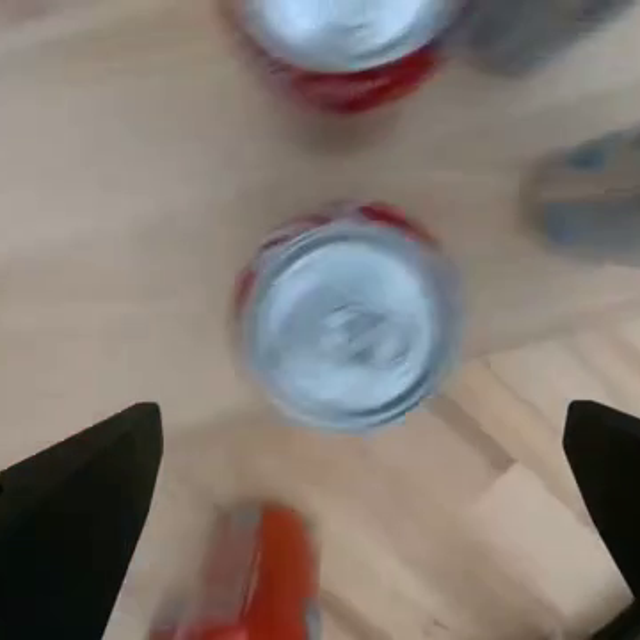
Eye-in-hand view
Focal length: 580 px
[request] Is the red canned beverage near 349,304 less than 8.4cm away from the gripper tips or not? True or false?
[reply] true
